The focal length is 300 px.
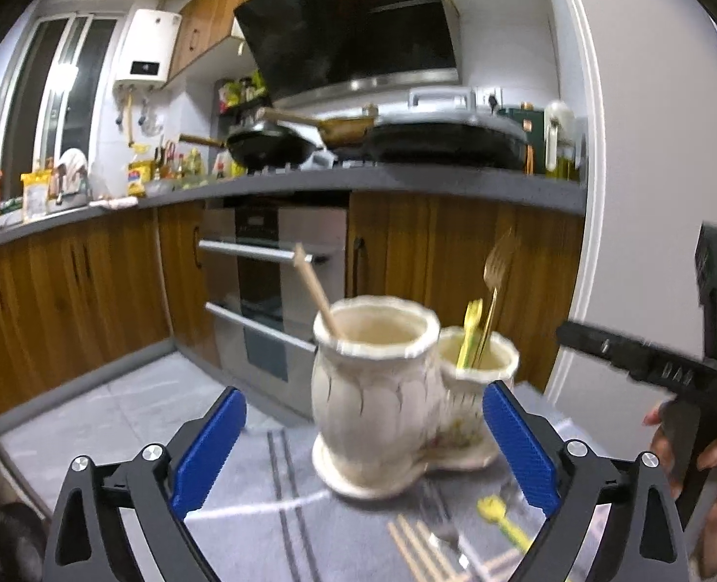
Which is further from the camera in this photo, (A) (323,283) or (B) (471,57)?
(B) (471,57)

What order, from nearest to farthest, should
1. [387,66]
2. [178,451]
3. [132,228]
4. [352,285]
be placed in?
[178,451]
[352,285]
[387,66]
[132,228]

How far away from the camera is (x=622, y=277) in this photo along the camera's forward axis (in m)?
0.262

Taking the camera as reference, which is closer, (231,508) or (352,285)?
(231,508)

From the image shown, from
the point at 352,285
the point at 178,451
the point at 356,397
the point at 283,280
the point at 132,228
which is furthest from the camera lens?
the point at 132,228

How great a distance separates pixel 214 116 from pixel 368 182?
155.9 centimetres

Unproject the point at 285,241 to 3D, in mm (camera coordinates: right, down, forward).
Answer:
(-175, -121, 706)

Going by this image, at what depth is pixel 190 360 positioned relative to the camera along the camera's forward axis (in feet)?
4.133

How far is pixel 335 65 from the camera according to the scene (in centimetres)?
96.8

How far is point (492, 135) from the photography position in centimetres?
41.2

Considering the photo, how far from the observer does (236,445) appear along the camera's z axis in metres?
0.261

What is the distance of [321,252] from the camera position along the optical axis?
0.656 metres

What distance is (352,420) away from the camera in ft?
0.585

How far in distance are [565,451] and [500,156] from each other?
0.501 meters

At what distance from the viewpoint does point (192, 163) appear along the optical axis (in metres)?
1.395

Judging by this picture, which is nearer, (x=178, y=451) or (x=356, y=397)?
(x=178, y=451)

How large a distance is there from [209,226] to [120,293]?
2.063 feet

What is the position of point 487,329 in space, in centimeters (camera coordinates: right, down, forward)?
(11.8, 3.4, 25.5)

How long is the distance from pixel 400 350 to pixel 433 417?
2.68 inches

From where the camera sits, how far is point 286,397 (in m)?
0.880

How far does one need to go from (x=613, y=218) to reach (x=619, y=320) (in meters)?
0.127

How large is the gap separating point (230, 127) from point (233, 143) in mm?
728

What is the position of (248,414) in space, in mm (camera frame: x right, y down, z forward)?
(-405, 445, 982)
